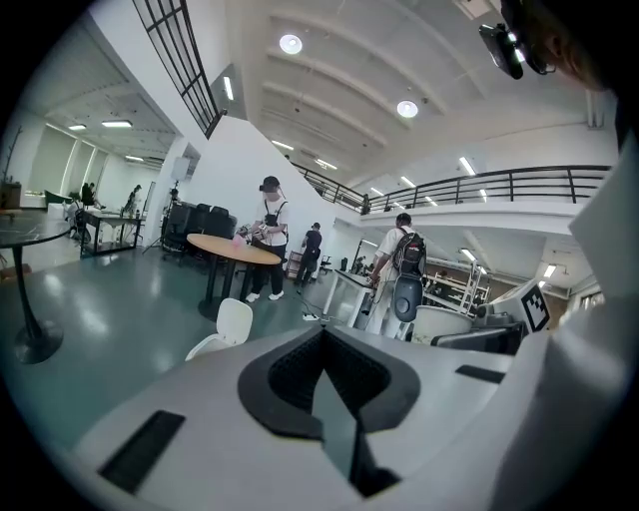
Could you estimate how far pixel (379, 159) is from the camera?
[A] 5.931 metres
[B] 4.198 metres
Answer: [A]
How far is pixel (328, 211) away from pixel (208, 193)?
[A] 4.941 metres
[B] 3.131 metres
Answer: [B]
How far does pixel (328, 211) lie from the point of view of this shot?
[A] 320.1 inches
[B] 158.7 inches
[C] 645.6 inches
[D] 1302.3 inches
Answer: [B]
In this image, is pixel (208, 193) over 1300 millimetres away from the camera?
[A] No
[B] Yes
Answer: [B]
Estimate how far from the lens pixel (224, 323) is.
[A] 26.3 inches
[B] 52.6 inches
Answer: [A]
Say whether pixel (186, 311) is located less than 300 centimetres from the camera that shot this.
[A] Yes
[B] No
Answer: [A]
